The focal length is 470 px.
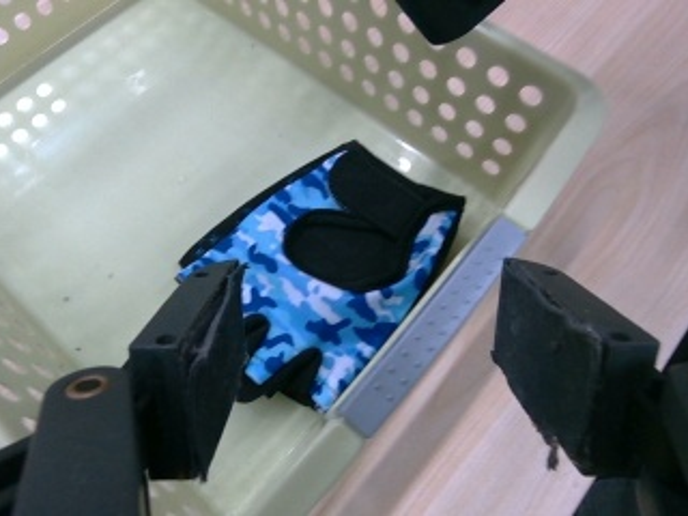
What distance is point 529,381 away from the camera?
0.287ft

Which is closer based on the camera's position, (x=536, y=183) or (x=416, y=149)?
(x=536, y=183)

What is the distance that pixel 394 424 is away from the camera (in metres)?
0.200

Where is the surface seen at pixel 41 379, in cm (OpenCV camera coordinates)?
(-11.0, 4.4, 16.7)

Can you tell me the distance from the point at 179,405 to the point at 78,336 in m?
0.175

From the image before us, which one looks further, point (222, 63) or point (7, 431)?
point (222, 63)

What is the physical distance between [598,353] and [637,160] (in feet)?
0.747

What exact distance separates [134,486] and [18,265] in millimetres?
225

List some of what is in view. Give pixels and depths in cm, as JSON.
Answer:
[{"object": "basket floor", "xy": [127, 138], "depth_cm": 25.5}]

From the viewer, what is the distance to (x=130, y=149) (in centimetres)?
25.2

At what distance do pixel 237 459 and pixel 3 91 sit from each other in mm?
246

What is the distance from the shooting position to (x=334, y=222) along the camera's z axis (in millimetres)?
213

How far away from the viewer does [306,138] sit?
256 mm

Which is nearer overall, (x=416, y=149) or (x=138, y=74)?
(x=416, y=149)

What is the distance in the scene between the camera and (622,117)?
0.261 meters

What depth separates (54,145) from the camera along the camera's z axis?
253 mm

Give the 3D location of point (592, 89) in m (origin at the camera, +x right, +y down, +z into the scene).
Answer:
(0.087, -0.059, 0.164)

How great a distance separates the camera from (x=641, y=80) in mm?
272
